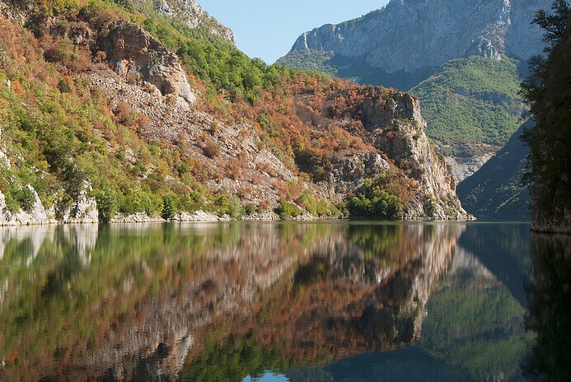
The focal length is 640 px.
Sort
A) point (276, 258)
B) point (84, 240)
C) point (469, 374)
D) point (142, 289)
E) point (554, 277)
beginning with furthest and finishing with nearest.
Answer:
point (84, 240)
point (276, 258)
point (554, 277)
point (142, 289)
point (469, 374)

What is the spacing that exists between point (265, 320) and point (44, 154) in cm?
6544

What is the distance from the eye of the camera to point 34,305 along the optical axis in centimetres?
1479

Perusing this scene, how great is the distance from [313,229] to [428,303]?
51.5 metres

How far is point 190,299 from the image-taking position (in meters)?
16.7

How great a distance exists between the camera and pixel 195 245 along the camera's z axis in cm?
3727

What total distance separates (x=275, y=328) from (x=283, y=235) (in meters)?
38.8

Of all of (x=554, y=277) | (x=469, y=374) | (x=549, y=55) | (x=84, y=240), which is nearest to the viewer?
(x=469, y=374)

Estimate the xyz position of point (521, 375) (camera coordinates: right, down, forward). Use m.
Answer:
(3.68, 2.89, 9.99)

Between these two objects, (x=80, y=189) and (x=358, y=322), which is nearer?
(x=358, y=322)

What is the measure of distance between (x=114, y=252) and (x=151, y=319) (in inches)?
701

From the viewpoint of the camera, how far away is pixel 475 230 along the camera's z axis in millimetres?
79575

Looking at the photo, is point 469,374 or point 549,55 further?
point 549,55

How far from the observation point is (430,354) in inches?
467

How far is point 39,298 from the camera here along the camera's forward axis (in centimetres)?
1577

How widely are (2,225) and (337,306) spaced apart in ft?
165

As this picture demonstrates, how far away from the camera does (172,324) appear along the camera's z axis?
1329 centimetres

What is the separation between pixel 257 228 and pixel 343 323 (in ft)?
176

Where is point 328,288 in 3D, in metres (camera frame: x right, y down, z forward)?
(1.32, 3.01, 19.70)

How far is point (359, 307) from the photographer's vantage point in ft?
53.5

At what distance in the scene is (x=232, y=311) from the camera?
1519 cm

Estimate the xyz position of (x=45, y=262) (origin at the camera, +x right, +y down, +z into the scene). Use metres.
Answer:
(-9.28, 2.76, 24.80)

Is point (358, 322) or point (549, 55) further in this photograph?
point (549, 55)
